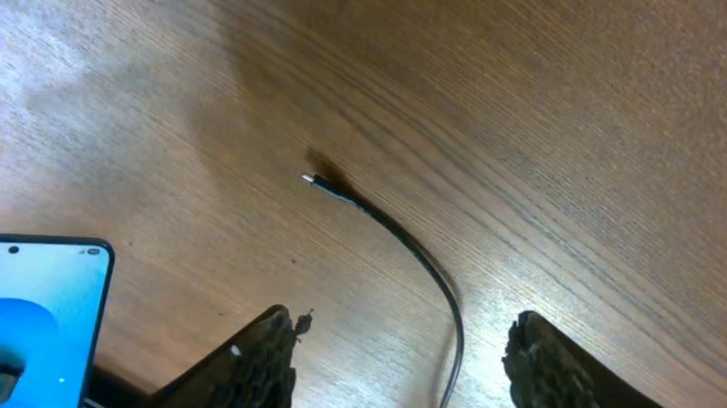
Input: sideways offset the phone @ (55, 267) vs gripper
Output: 16 centimeters left
Input: What's the depth to the phone @ (55, 267)?
Output: approx. 19 centimeters
